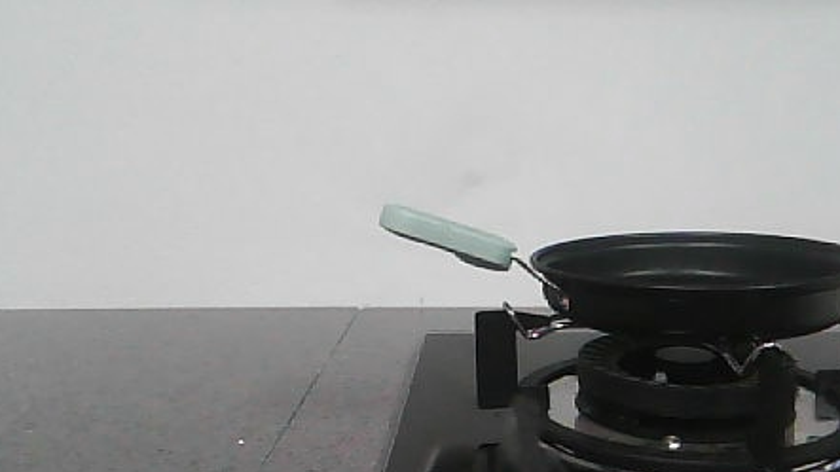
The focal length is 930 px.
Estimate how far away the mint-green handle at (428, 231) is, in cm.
40.1
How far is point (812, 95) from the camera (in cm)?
70.8
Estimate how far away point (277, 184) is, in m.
0.722
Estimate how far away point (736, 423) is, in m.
0.426
